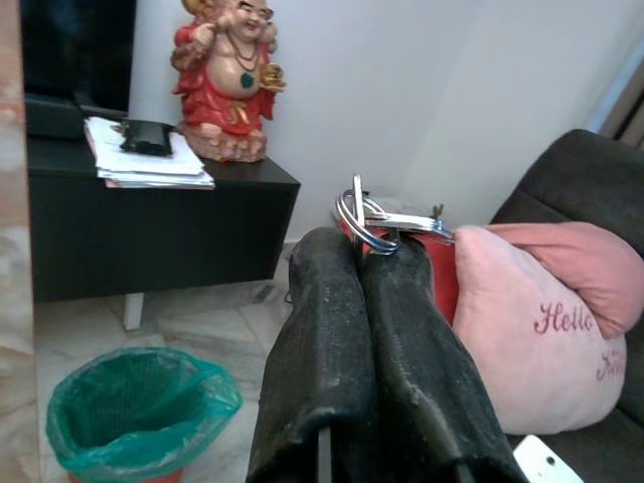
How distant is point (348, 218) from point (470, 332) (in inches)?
26.78

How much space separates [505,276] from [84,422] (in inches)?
32.64

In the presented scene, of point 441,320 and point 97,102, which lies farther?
point 97,102

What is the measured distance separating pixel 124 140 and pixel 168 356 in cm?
52.2

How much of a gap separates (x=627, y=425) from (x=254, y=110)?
119.3 centimetres

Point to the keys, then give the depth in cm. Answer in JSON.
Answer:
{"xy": [408, 222], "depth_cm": 9.2}

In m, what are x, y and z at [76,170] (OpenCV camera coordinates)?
(-0.508, -0.152, 0.835)

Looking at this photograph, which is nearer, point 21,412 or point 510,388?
point 21,412

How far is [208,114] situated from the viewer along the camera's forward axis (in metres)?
1.154

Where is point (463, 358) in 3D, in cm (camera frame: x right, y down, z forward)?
(2.1, 1.7, 6.1)

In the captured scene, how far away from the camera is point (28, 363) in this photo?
335mm

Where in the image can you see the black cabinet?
[151, 226]

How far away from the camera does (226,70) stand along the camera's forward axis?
1.121 meters

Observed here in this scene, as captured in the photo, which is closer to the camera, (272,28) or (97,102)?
(97,102)

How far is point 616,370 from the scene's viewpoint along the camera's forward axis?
76.0 cm

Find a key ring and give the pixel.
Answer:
[360, 216]

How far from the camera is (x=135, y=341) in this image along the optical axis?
123.4 centimetres

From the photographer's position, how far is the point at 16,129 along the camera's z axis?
25.9 cm

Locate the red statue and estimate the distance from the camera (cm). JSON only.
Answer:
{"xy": [228, 81], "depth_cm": 113.2}

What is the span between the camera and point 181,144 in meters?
1.090

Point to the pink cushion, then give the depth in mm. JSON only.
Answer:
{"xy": [529, 331], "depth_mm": 705}

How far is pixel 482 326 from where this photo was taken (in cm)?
69.9
